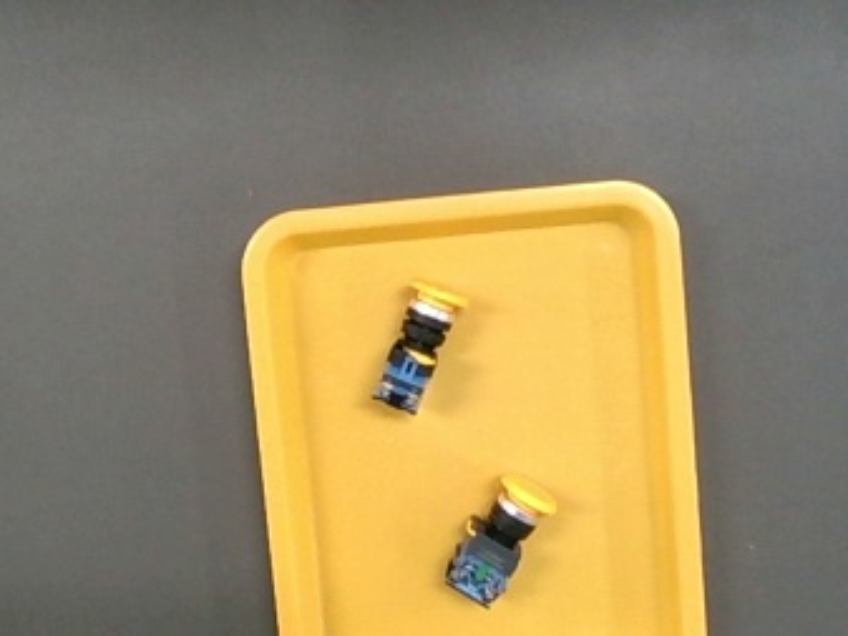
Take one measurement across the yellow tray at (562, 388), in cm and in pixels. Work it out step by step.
Real span ≈ 26.4 cm
Edge pixels: (264, 482), (692, 443)
Span in the image = sqrt((692 - 264)^2 + (482 - 443)^2) = 430 px
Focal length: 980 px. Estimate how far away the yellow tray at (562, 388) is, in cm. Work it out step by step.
Distance = focal length * real span / span in the image = 980 * 26.4 / 430 = 60.2 cm
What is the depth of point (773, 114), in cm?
59.2
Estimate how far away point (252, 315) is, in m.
0.602
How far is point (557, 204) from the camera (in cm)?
58.1
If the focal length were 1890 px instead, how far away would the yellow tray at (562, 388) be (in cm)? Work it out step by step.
Distance = focal length * real span / span in the image = 1890 * 26.4 / 430 = 116.0 cm
